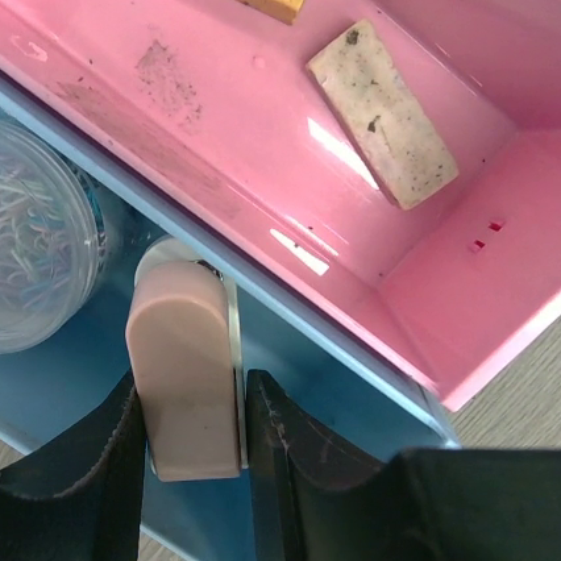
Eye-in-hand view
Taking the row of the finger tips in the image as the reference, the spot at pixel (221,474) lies below it.
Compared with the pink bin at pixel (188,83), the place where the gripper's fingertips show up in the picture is lower.
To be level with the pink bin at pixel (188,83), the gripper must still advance 3.1 inches.
